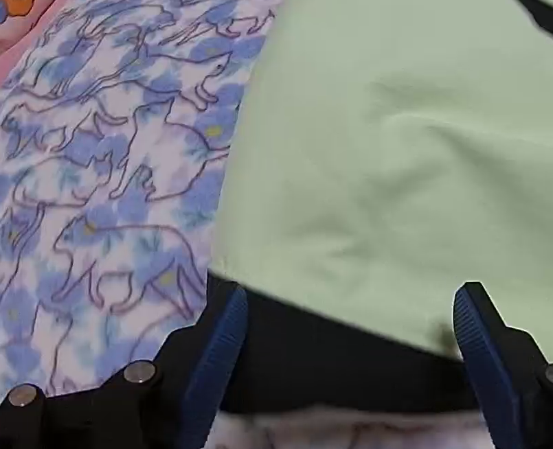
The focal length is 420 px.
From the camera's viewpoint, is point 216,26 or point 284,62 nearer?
point 284,62

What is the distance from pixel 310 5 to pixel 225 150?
13.6 centimetres

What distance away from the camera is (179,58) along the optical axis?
15.07 inches

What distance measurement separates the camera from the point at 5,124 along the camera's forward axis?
0.381 metres

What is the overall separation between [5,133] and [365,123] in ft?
1.308

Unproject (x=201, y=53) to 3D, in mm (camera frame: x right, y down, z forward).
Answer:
(-76, -160, 377)

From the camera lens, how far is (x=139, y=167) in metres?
0.322

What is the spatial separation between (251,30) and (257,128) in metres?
0.263

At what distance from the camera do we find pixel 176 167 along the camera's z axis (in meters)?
0.312

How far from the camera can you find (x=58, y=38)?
0.454 metres

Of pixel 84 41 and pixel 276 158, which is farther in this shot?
pixel 84 41

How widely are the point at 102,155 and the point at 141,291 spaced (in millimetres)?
136

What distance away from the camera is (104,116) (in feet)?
1.190

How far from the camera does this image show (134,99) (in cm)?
36.5

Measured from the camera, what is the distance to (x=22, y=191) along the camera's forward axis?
339mm

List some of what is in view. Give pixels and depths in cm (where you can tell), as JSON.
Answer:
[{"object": "cat-print blanket", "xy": [107, 145], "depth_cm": 34.4}, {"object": "folded light-green garment", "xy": [485, 145]}]

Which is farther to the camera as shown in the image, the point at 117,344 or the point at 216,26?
the point at 216,26

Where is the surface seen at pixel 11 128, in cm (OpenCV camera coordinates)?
(-28.7, -9.1, 37.7)
